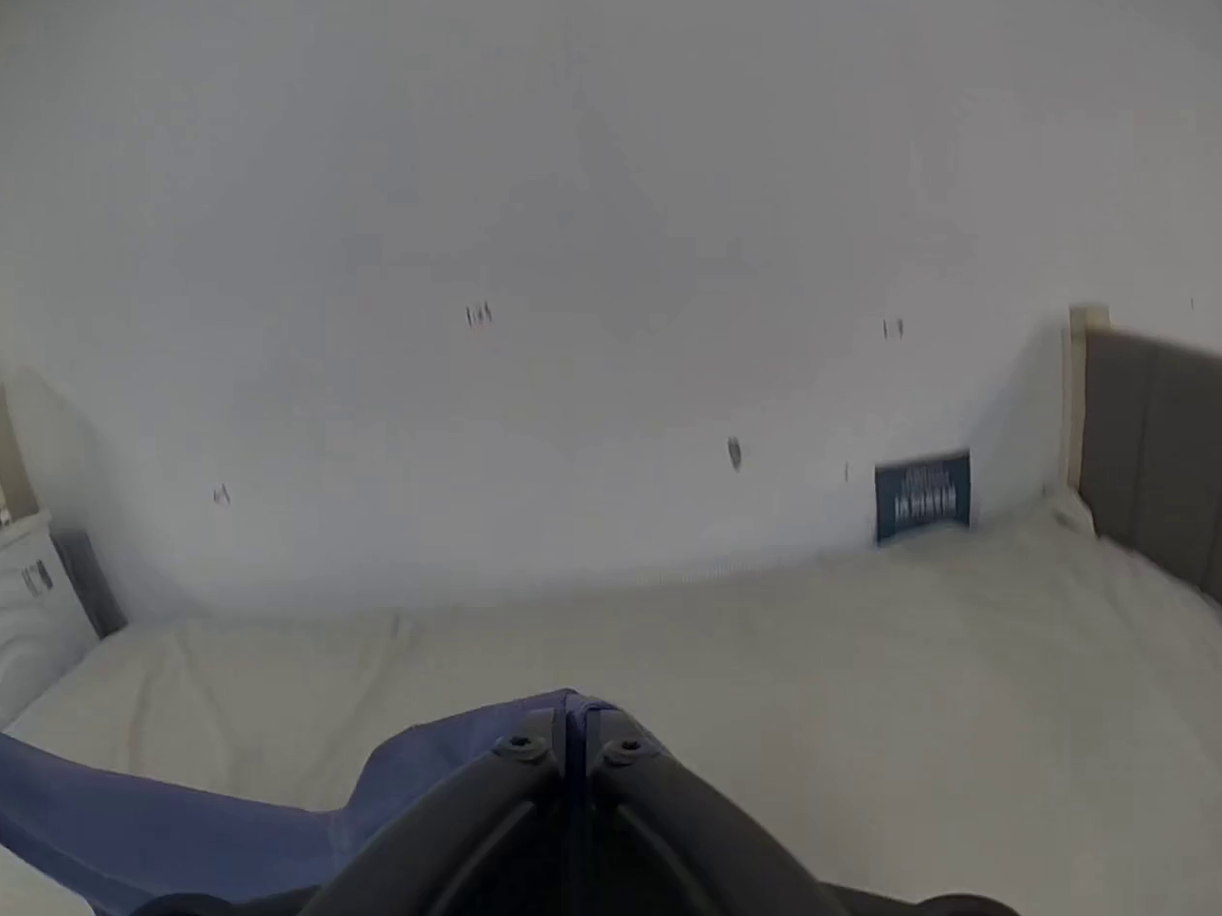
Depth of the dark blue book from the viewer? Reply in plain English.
As far as I can tell, the dark blue book is 78.7 cm from the camera.
